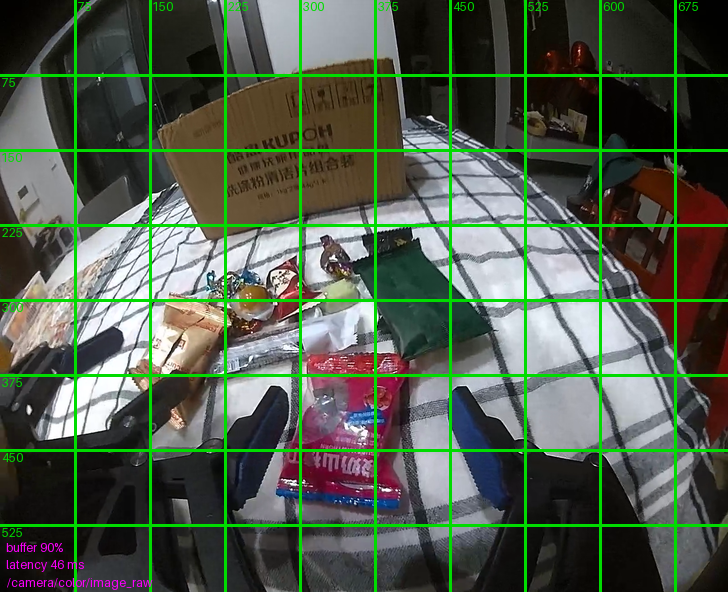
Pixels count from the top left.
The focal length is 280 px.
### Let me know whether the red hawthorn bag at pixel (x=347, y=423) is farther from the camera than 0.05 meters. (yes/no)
Yes.

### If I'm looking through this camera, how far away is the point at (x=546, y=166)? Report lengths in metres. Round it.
Along the camera's viewing axis, the point at (x=546, y=166) is 1.78 meters out.

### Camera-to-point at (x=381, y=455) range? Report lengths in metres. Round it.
From where the picture was taken, the point at (x=381, y=455) is about 0.11 meters away.

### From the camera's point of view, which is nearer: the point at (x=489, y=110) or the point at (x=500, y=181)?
Out of the point at (x=489, y=110) and the point at (x=500, y=181), closest to the camera is the point at (x=500, y=181).

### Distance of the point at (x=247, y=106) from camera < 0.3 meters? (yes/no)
Yes.

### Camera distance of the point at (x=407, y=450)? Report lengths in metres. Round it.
The estimated depth of the point at (x=407, y=450) from the camera is 0.12 meters.

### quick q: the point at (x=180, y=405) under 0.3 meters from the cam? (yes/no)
Yes.

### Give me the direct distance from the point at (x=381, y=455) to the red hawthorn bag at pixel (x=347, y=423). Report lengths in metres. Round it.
Taking depth into account, the point at (x=381, y=455) and the red hawthorn bag at pixel (x=347, y=423) are 0.02 meters apart.

